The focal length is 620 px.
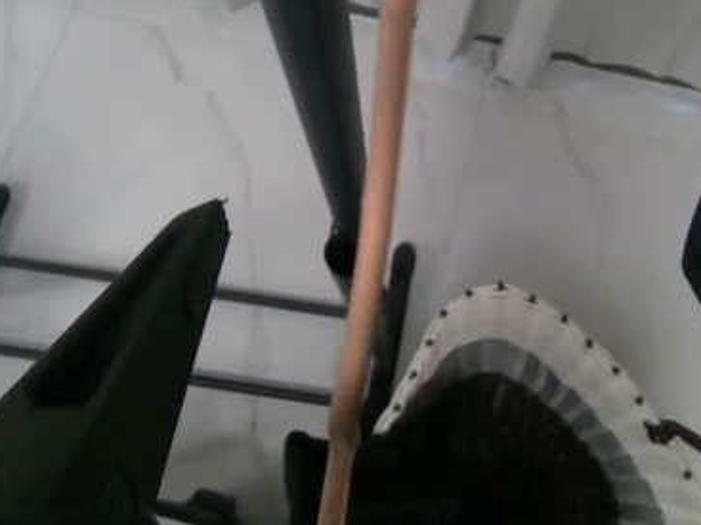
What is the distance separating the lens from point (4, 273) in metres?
1.102

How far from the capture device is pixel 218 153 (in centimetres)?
113.3

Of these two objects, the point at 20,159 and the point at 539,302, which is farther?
the point at 20,159

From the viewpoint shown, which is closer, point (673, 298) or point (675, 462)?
point (675, 462)

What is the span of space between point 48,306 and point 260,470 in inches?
17.66

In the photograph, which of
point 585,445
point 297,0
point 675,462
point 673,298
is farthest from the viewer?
point 673,298

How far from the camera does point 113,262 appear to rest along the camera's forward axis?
1.099 m

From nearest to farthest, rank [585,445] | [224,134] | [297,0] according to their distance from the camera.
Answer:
[297,0]
[585,445]
[224,134]

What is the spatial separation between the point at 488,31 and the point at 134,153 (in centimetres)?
67.3

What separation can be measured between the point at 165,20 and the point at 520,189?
0.746 metres

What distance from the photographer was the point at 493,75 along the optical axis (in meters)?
1.134

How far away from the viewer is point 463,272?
105.9 cm

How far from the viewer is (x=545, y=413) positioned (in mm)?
847

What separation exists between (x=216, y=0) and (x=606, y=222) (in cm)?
84.5

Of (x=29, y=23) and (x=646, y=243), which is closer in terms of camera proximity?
(x=646, y=243)

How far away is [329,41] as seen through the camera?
151 mm

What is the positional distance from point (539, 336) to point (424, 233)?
0.442m

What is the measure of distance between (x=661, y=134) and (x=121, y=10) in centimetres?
105.2

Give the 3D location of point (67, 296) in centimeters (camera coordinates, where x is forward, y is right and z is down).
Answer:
(108.7, -47.0, 5.6)

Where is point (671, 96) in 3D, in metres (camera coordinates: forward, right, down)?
(1.100, 0.605, -0.313)

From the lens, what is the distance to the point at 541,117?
3.645ft

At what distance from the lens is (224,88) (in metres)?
1.160

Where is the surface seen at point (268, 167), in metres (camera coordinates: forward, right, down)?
(1.122, -0.145, -0.171)
